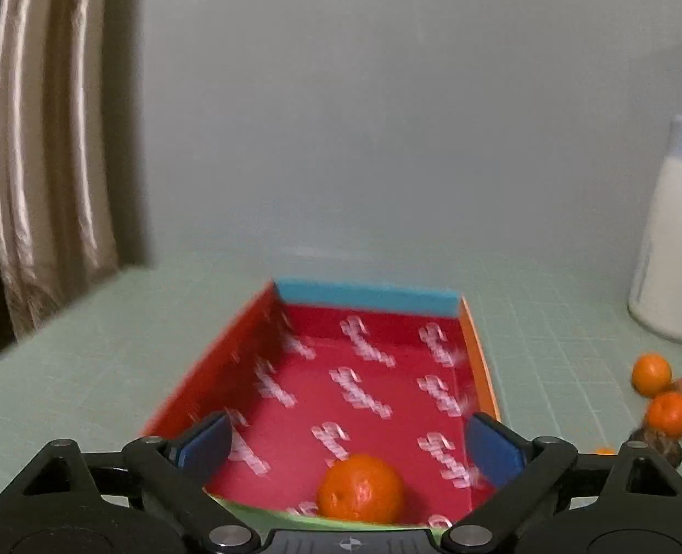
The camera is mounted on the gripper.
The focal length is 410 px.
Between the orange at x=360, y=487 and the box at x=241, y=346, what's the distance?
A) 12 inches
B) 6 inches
B
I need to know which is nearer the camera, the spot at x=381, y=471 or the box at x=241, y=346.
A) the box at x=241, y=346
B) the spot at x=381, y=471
B
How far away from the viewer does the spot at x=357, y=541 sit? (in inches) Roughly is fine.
2 inches.
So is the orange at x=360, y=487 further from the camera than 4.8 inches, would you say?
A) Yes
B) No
A
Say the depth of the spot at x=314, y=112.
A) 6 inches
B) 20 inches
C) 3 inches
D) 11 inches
B
